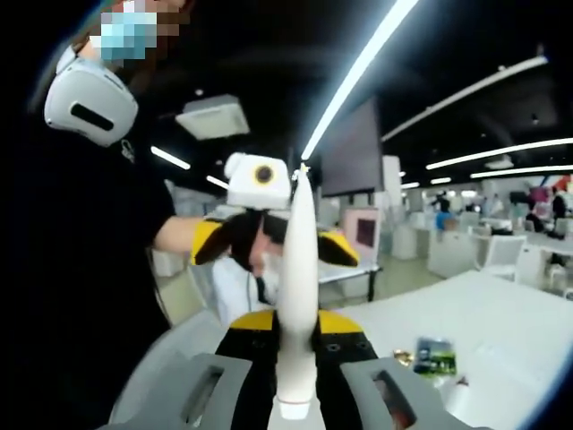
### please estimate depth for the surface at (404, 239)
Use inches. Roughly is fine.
133

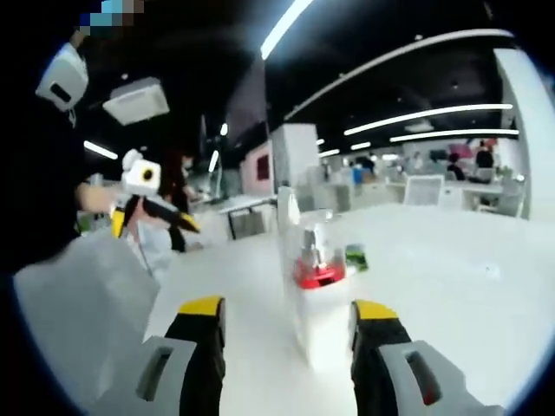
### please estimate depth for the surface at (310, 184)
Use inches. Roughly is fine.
167

